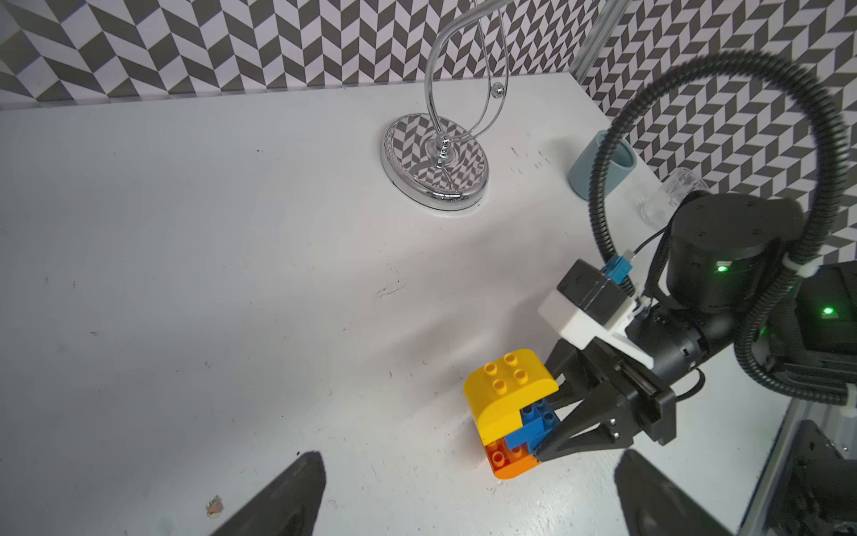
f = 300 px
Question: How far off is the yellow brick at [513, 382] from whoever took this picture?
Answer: About 21.1 cm.

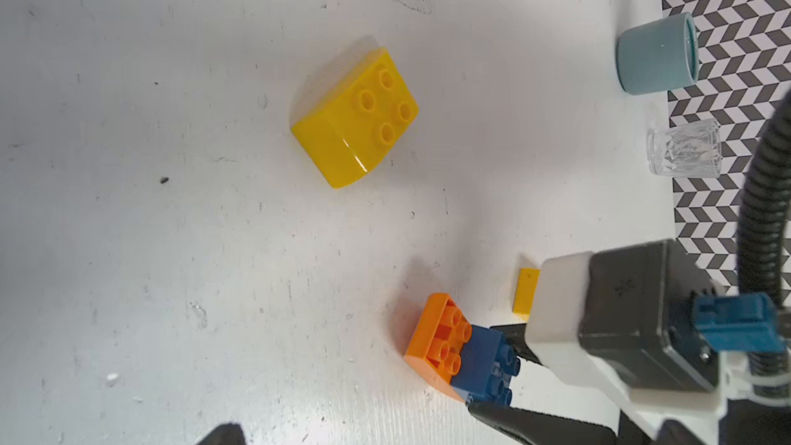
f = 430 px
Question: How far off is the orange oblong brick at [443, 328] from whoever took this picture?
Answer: About 22.5 cm.

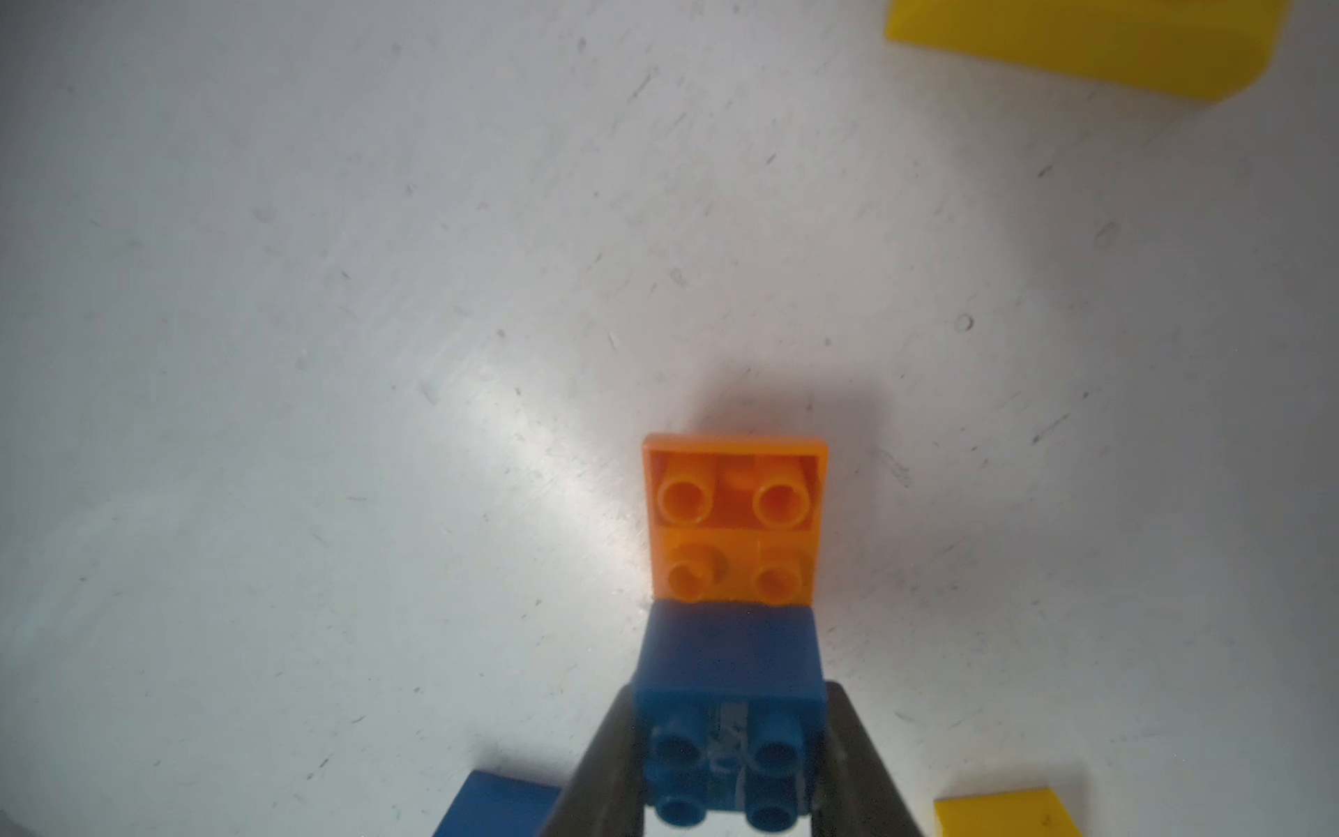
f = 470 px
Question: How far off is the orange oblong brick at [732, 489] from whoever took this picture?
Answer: About 8.6 cm.

